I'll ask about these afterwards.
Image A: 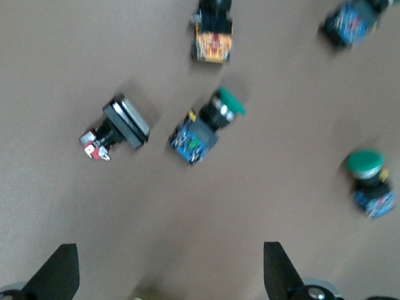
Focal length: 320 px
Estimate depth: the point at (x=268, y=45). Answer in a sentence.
The z-distance from the camera to the point at (x=268, y=45) is 325 mm.
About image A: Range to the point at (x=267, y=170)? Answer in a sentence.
Measured from the camera, the point at (x=267, y=170) is 367 mm away.
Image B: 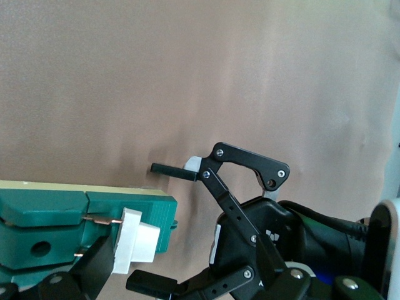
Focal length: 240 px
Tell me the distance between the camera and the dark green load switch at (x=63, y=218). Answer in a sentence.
From where the picture was taken, the dark green load switch at (x=63, y=218) is about 130 mm away.
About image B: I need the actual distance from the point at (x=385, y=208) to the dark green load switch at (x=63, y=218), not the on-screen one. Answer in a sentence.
The direct distance between the point at (x=385, y=208) and the dark green load switch at (x=63, y=218) works out to 163 mm.
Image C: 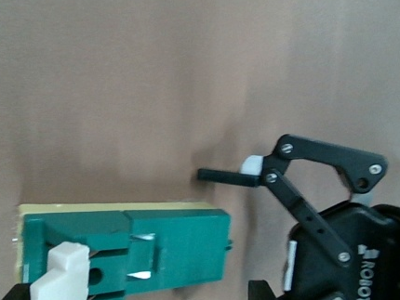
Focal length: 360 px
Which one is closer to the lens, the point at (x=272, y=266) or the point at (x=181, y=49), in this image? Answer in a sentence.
Looking at the point at (x=272, y=266) and the point at (x=181, y=49), the camera sits closer to the point at (x=181, y=49).
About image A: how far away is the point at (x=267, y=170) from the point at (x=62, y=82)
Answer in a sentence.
The direct distance between the point at (x=62, y=82) and the point at (x=267, y=170) works out to 238 mm.
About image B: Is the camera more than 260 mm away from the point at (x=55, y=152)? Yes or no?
no
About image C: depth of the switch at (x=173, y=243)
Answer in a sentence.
In camera coordinates, the switch at (x=173, y=243) has a depth of 201 mm.
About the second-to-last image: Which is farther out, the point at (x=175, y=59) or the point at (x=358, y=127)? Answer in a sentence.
Between the point at (x=358, y=127) and the point at (x=175, y=59), the one that lies farther from the camera is the point at (x=358, y=127).
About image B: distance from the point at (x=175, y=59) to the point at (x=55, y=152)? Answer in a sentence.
Between the point at (x=175, y=59) and the point at (x=55, y=152), the distance is 116 mm.
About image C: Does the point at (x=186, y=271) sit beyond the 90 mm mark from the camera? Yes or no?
yes
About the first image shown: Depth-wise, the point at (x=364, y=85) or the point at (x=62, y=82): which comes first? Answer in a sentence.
When the point at (x=364, y=85) and the point at (x=62, y=82) are compared by distance to the camera, the closer is the point at (x=62, y=82).
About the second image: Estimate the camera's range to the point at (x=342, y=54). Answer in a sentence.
The point at (x=342, y=54) has a depth from the camera of 360 mm.
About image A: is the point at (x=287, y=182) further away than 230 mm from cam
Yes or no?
yes
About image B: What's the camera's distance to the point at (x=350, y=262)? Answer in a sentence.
The point at (x=350, y=262) appears at a camera distance of 149 mm.
